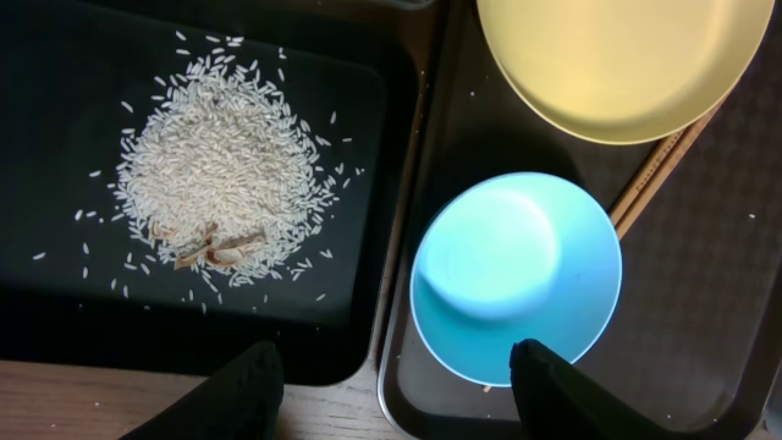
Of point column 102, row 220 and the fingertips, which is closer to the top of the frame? point column 102, row 220
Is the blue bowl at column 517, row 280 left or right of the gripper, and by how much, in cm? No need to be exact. right 8cm
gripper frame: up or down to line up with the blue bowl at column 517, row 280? down
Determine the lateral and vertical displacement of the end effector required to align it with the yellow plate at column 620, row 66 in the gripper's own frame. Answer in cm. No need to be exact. right 14cm, up 5cm
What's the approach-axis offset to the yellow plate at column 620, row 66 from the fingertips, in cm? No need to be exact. approx. 19cm
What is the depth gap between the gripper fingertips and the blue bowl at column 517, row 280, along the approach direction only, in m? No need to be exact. approx. 0.15m
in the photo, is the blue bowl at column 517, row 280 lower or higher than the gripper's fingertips higher
